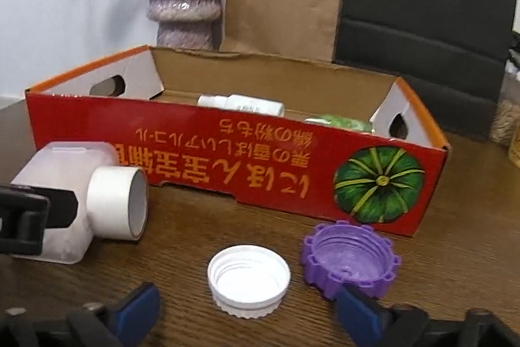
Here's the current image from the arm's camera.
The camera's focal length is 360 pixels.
**Which direction word would guide someone correctly about where the purple cap at 340,253 is relative to the white plastic cap at 250,278, left or right?**
right

**Cropping steadily from the right border, which object starts losing pixels first: the purple cap at 340,253 or the white plastic cap at 250,278?**
the purple cap

